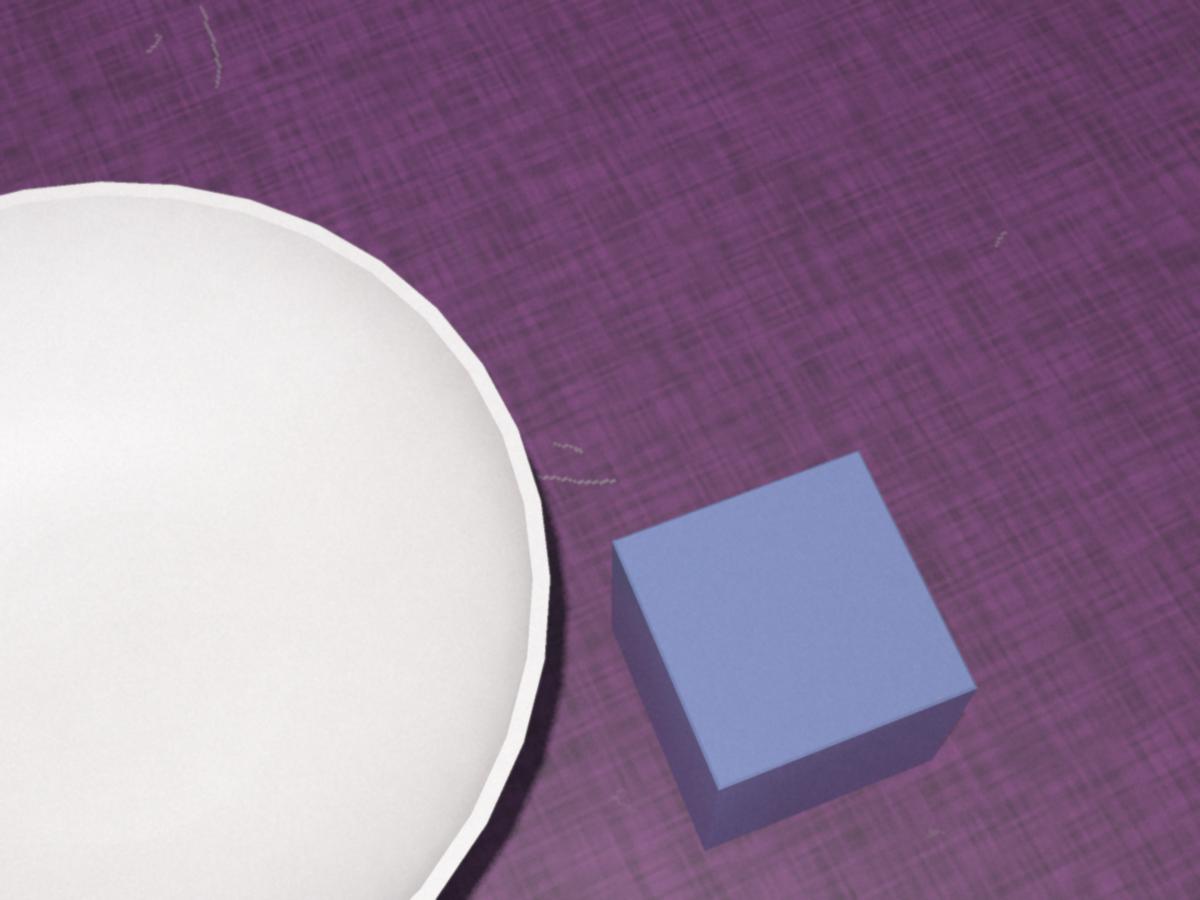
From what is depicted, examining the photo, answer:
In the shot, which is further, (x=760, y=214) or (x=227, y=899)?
(x=760, y=214)

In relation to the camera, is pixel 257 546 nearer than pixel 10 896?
No

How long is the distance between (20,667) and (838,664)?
0.165 meters

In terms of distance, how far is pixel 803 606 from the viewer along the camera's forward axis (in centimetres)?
31.8

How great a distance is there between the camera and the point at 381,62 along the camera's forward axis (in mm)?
428

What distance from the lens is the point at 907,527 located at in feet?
1.238

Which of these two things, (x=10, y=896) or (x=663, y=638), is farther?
(x=10, y=896)

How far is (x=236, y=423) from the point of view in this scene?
0.377m

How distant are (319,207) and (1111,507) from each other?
0.616 feet

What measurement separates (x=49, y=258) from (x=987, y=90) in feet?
0.711

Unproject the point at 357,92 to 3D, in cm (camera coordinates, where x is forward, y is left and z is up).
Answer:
(42.4, 5.7, 8.5)

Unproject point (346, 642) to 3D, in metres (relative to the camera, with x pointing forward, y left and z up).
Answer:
(0.362, 0.051, -0.039)

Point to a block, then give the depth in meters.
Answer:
(785, 648), 0.315 meters

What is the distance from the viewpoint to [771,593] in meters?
0.319

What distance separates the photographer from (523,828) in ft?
1.151

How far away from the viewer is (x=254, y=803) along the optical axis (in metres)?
0.349

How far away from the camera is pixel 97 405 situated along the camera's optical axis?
1.242ft

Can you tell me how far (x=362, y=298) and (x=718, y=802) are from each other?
0.122 m
